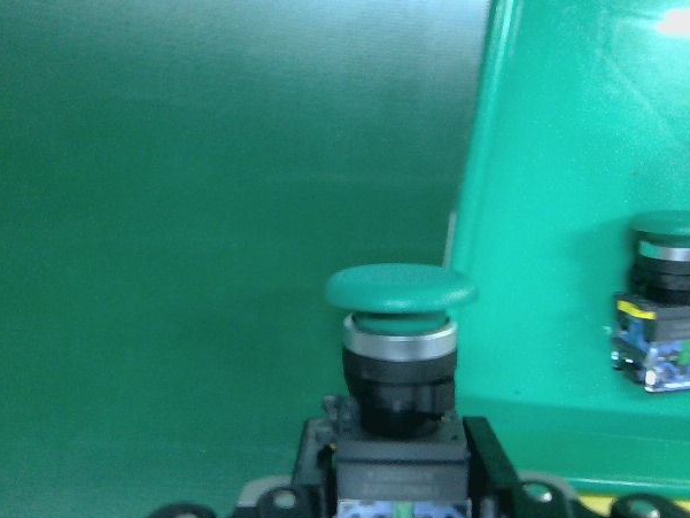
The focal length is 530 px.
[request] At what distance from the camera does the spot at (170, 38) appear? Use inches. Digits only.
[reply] 8.6
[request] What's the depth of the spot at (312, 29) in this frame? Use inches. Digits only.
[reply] 8.8
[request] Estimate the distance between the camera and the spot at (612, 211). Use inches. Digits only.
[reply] 9.7
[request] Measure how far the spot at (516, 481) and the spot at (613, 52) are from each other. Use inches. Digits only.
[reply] 7.9
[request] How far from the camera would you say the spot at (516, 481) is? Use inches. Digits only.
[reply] 4.6
